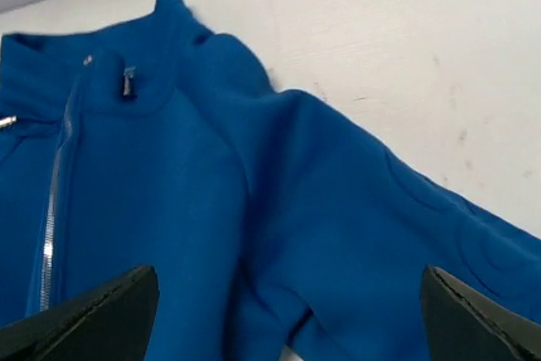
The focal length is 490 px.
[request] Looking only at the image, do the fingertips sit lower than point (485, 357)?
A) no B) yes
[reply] A
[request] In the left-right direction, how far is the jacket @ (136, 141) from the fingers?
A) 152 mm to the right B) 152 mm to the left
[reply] B
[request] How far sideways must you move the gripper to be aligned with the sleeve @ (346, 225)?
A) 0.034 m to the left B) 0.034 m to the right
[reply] B
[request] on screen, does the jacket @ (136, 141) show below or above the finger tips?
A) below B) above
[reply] B
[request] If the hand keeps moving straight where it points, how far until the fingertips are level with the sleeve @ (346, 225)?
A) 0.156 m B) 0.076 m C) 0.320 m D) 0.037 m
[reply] A
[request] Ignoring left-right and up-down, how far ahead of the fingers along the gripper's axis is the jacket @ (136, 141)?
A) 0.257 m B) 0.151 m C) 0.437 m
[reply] A
